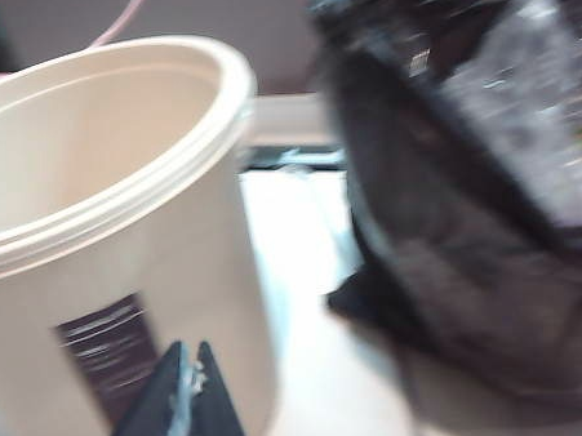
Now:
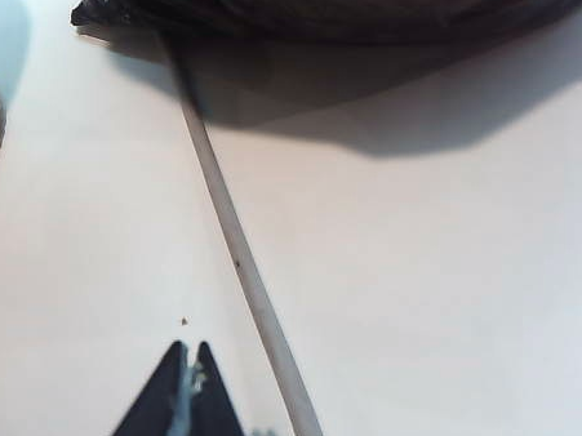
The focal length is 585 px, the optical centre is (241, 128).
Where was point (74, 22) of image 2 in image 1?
[324, 306]
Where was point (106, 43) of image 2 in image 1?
[346, 329]
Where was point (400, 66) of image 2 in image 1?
[558, 411]
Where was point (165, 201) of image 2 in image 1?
out of view
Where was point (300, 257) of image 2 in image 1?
out of view
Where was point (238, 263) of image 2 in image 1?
out of view
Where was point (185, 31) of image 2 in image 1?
[408, 344]
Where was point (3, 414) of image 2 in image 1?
out of view
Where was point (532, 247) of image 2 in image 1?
out of view
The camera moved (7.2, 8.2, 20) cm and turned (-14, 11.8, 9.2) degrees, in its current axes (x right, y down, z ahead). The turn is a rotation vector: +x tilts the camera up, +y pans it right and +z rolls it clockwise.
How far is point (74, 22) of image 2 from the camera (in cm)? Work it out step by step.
In image 1: (324, 306)
Lens distortion: small
Corrected for the turn = (324, 306) rotated by (14, -11.8, -9.2) degrees = (217, 152)
Parallax in x = 217 - 74 = 143 px
Pixels from centre = 217 - 241 = -24 px
Depth = (focal length * move right - pixels from centre * move ahead) / parallax = (585 * 7.2 - (-24) * 20) / 143 = (4212 - (-480)) / 143 = 4692 / 143 = 32.8 cm
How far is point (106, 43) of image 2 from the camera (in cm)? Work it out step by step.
In image 1: (346, 329)
Lens distortion: small
Corrected for the turn = (346, 329) rotated by (14, -11.8, -9.2) degrees = (240, 168)
Parallax in x = 240 - 106 = 134 px
Pixels from centre = 240 - 241 = -1 px
Depth = (focal length * move right - pixels from centre * move ahead) / parallax = (585 * 7.2 - (-1) * 20) / 134 = (4212 - (-20)) / 134 = 4232 / 134 = 31.6 cm
